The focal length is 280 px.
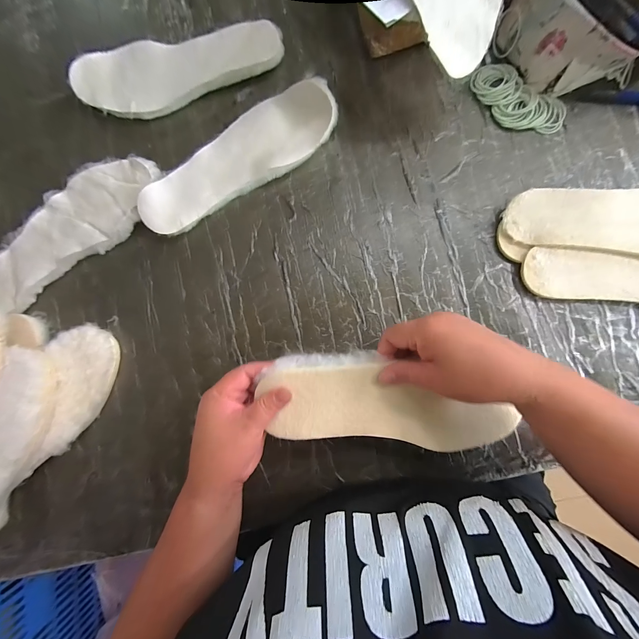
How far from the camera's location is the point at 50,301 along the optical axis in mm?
377

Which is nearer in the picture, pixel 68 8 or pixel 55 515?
pixel 55 515

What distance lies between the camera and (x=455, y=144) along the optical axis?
0.35 meters

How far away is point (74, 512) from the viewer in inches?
13.67

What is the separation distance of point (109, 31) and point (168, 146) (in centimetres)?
19.7

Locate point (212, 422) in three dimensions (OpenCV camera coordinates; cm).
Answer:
(-9.6, 9.2, 25.2)

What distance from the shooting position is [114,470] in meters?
0.35

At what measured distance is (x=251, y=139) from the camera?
364mm

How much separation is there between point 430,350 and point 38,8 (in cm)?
70.7

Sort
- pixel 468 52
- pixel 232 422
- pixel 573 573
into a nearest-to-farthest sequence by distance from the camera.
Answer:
pixel 573 573 < pixel 232 422 < pixel 468 52

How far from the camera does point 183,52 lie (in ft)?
1.21

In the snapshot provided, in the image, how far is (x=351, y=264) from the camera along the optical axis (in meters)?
0.35

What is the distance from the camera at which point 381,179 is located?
1.181ft

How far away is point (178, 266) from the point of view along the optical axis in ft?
1.22

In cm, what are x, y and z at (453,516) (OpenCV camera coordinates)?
(9.7, 14.2, 20.1)

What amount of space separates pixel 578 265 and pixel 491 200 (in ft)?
0.39

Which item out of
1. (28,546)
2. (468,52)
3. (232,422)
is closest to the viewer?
(232,422)

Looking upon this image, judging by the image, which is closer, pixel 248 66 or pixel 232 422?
pixel 232 422

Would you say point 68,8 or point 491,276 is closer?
point 491,276

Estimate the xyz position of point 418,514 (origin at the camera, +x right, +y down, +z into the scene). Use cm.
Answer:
(7.5, 14.8, 21.2)

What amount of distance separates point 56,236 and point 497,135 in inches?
22.73

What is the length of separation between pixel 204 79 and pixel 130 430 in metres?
0.46

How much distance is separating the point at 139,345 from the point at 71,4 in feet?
1.64
